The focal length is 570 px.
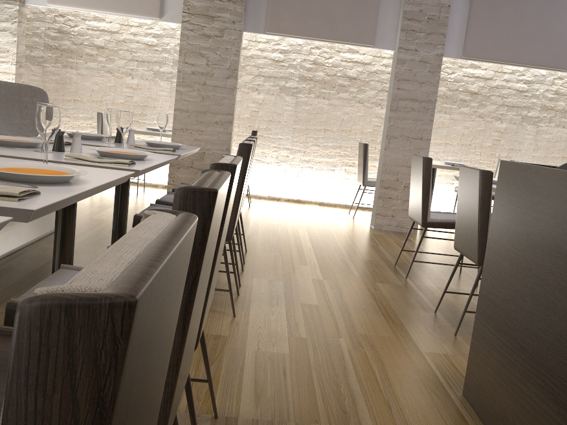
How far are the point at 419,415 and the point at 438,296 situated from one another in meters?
1.76

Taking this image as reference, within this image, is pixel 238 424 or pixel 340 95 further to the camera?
pixel 340 95

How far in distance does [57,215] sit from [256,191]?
481cm

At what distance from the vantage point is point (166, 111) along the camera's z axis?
7.46 meters

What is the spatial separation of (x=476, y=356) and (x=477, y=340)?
6 cm

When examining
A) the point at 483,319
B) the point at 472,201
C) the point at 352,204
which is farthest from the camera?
the point at 352,204

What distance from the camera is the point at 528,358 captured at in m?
1.85

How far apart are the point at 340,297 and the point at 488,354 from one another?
1.45m

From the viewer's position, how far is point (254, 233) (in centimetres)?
524

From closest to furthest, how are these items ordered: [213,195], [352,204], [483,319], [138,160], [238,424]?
[213,195] → [238,424] → [483,319] → [138,160] → [352,204]

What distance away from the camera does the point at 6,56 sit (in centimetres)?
588

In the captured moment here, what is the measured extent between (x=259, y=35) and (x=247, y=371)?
5.76 meters

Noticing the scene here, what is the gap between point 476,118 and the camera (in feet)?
24.8

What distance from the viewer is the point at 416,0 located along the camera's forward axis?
5887 mm

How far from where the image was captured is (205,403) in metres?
2.08

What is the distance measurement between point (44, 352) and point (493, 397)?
2038mm

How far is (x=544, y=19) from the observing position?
19.8 ft

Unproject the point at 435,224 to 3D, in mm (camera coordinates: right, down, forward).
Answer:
(1109, 85, 4151)

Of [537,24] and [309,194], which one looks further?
[309,194]

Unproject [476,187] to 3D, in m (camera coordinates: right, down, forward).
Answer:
(1.03, -0.13, 3.05)

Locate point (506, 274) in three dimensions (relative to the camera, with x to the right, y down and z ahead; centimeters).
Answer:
(81, 23, 208)

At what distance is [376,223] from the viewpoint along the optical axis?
624 centimetres
